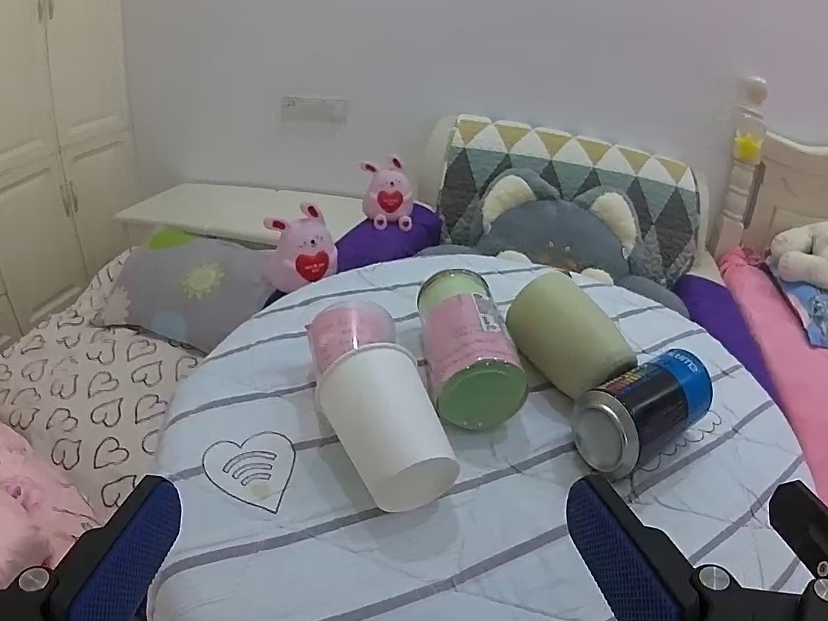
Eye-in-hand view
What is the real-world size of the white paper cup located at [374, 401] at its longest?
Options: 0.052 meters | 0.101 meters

0.101 meters

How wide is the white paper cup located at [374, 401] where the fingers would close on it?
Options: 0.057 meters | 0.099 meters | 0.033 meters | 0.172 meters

0.057 meters

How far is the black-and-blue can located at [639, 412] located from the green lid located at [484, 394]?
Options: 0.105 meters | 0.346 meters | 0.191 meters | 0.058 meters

0.105 meters

